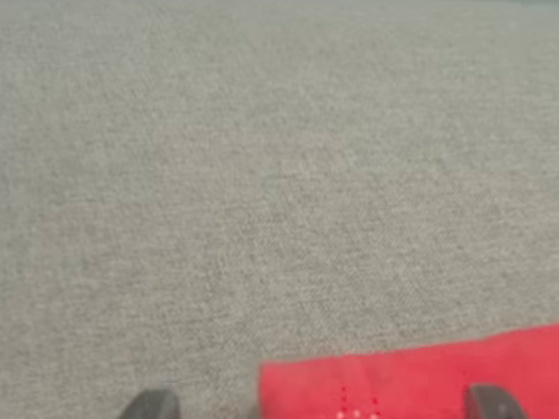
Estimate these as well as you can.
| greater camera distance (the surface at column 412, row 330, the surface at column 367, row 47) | the surface at column 367, row 47 |
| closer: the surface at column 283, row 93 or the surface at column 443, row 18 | the surface at column 283, row 93 |
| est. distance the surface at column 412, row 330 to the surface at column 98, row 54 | 5.0 in |
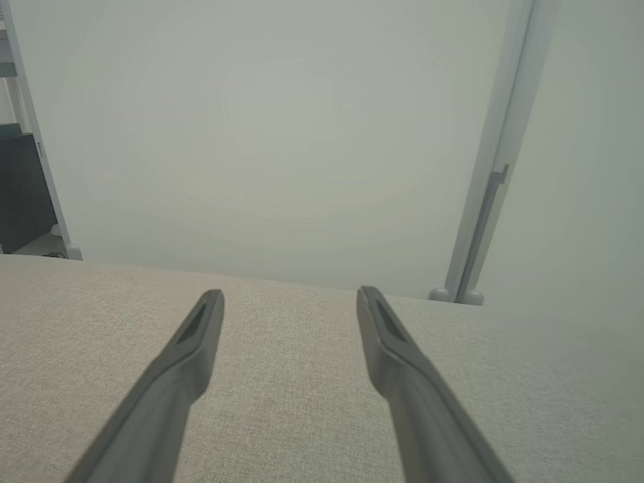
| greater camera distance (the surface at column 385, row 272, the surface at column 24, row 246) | the surface at column 24, row 246 |
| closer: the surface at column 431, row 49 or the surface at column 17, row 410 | the surface at column 17, row 410 |
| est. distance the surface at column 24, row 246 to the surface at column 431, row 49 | 64.2 in |
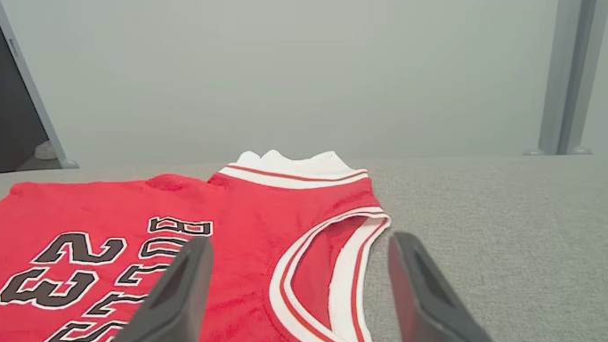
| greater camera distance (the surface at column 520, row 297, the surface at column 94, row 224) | the surface at column 94, row 224 |
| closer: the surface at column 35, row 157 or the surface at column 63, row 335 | the surface at column 63, row 335 |
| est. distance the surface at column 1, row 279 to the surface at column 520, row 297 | 14.8 in |
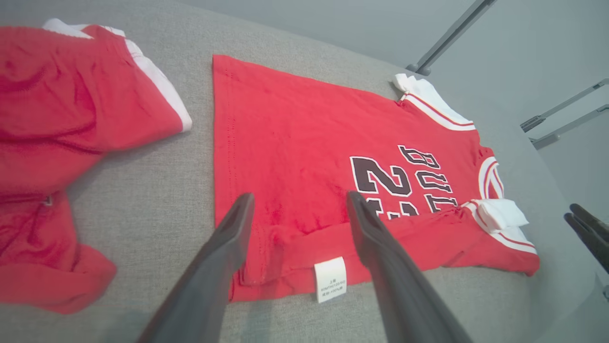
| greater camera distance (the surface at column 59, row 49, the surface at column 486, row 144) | the surface at column 486, row 144 |
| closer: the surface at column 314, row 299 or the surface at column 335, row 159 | the surface at column 314, row 299 |
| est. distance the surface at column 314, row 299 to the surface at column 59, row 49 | 9.5 in |
